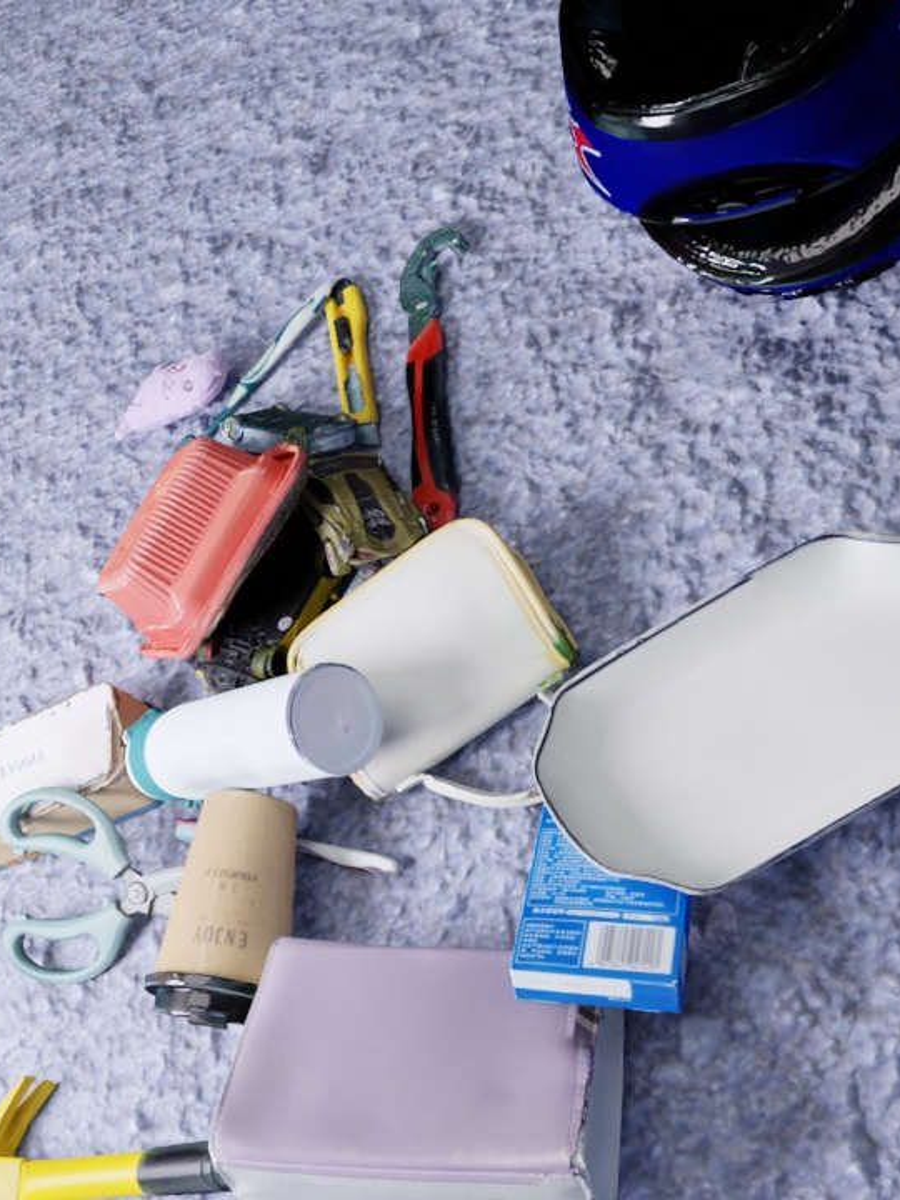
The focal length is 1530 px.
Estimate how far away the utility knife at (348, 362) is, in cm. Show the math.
Edge pixels: (343, 278), (364, 445)
Actual span across the line of sight ≈ 12.7 cm
Span in the image = √((364 − 343)² + (445 − 278)²) = 168 px
Distance = focal length × actual span ÷ span in the image = 1530 × 12.7 ÷ 168 = 115.7 cm
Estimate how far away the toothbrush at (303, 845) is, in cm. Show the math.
Edge pixels: (174, 829), (400, 864)
Actual span across the line of sight ≈ 14.8 cm
Span in the image = √((400 − 174)² + (864 − 829)²) = 229 px
Distance = focal length × actual span ÷ span in the image = 1530 × 14.8 ÷ 229 = 98.9 cm
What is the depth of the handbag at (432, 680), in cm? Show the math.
Edge pixels: (387, 564), (537, 804)
Actual span across the line of sight ≈ 17.7 cm
Span in the image = √((537 − 387)² + (804 − 564)²) = 283 px
Distance = focal length × actual span ÷ span in the image = 1530 × 17.7 ÷ 283 = 95.7 cm
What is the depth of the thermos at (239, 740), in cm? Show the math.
Edge pixels: (131, 776), (381, 707)
Actual span across the line of sight ≈ 16.5 cm
Span in the image = √((381 − 131)² + (776 − 707)²) = 259 px
Distance = focal length × actual span ÷ span in the image = 1530 × 16.5 ÷ 259 = 97.5 cm
